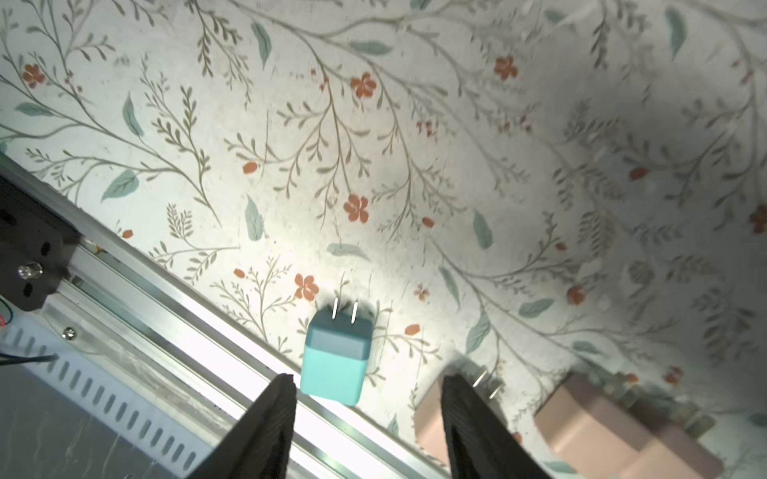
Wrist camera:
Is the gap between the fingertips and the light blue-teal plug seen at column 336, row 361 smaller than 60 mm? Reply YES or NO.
NO
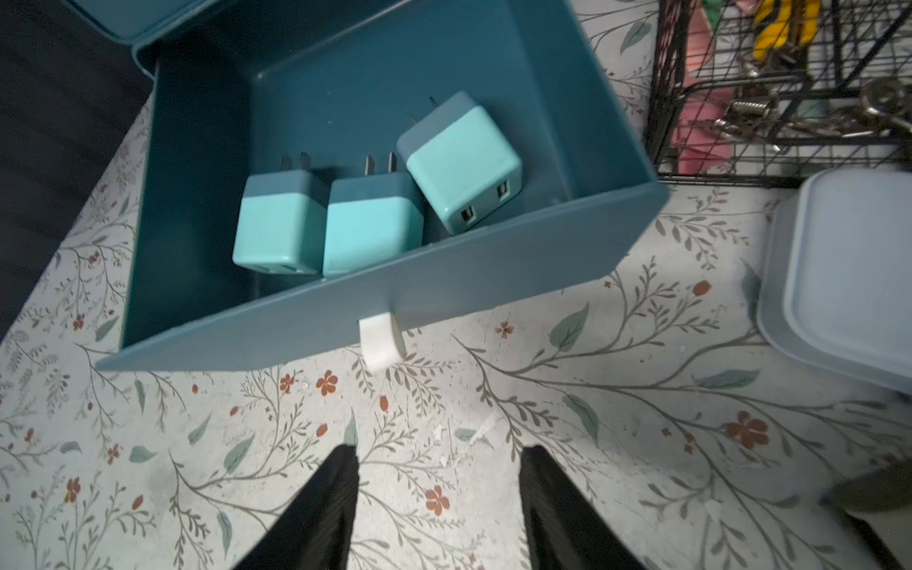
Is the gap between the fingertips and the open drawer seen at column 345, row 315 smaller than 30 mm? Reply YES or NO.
NO
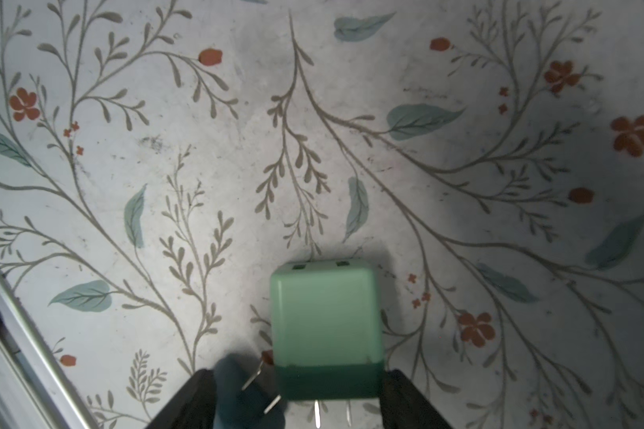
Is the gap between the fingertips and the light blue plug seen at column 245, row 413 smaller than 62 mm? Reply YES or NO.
YES
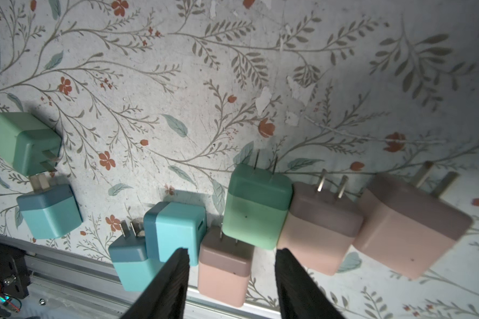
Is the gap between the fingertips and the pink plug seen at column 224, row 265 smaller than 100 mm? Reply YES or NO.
YES
